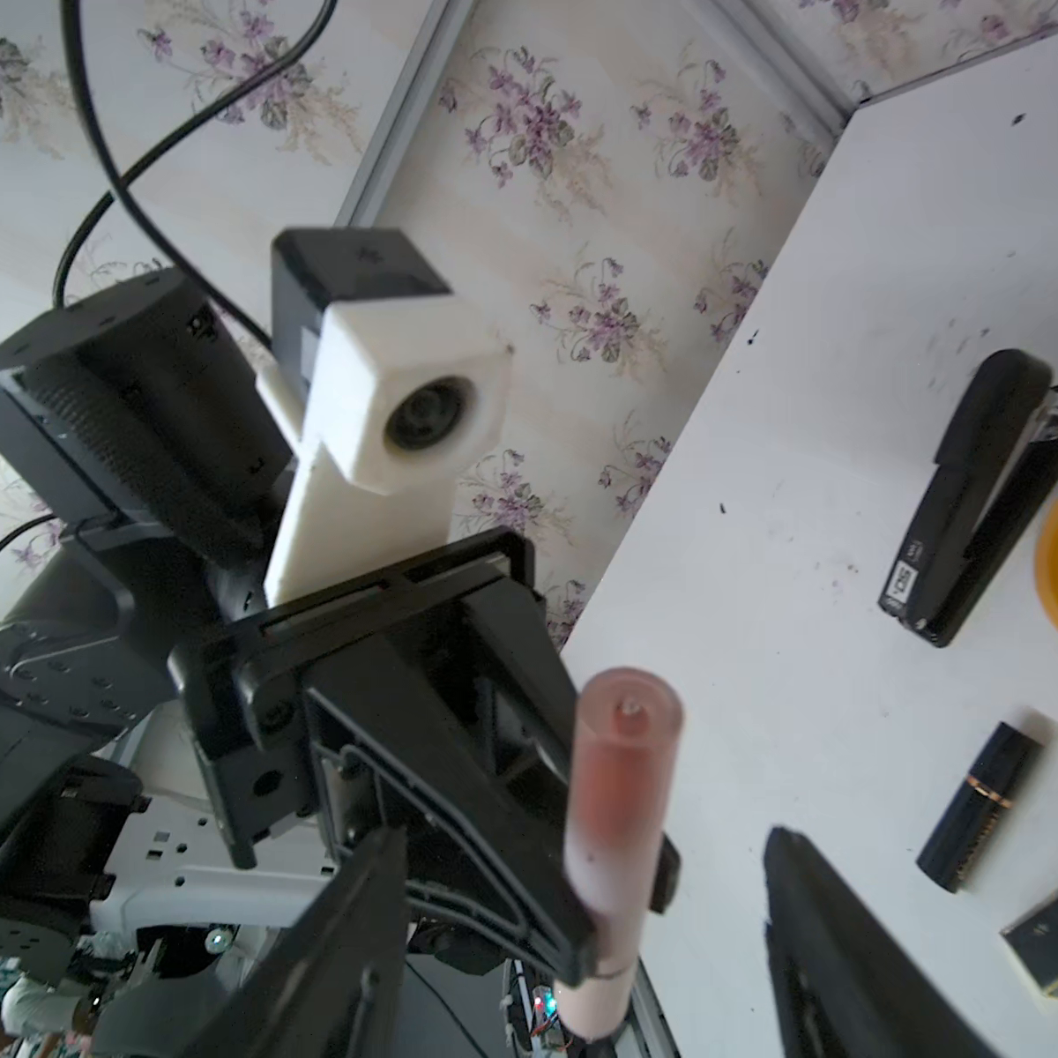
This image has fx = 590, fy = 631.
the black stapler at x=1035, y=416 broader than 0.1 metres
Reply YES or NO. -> NO
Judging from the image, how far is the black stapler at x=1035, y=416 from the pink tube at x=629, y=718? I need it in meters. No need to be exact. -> 0.33 metres
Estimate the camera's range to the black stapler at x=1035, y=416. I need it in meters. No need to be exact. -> 0.32 metres
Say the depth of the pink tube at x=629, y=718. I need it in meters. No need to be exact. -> 0.10 metres
